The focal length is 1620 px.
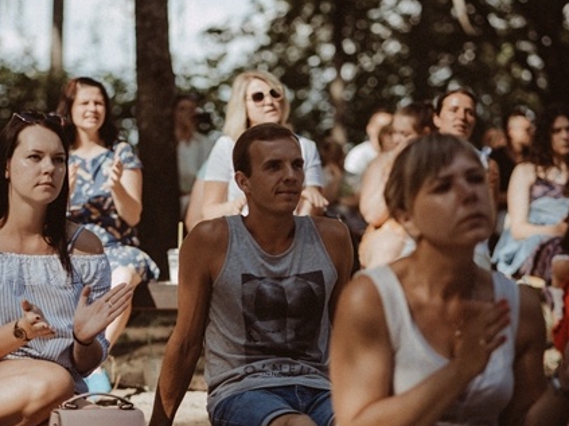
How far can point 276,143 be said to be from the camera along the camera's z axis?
685 cm

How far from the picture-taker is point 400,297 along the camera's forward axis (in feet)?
14.2

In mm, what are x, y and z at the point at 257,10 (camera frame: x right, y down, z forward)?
(-624, -4694, 37521)

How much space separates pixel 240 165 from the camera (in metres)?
6.96

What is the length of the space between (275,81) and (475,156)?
5.25 m

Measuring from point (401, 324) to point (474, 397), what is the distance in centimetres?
29

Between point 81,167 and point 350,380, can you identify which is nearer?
point 350,380

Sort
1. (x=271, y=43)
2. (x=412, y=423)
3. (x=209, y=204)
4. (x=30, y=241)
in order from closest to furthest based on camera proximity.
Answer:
(x=412, y=423) → (x=30, y=241) → (x=209, y=204) → (x=271, y=43)

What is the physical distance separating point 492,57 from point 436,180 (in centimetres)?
3818

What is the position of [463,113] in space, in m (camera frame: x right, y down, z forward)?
(1.16, -0.64, 10.54)

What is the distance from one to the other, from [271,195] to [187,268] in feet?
1.57

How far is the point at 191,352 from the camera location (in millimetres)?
6897

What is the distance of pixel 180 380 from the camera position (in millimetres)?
6939

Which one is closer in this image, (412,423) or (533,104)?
(412,423)

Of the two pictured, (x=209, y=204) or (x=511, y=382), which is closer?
(x=511, y=382)

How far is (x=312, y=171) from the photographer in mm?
9879

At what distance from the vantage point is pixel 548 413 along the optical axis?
14.3ft

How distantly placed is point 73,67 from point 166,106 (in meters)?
19.2

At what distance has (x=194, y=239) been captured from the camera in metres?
6.95

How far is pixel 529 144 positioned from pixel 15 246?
246 inches

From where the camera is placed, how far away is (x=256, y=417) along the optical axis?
661 centimetres

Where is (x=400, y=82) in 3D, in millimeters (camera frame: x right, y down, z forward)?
(2793, -3152, 39318)

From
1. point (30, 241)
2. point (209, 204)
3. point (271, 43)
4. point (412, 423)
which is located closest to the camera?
point (412, 423)
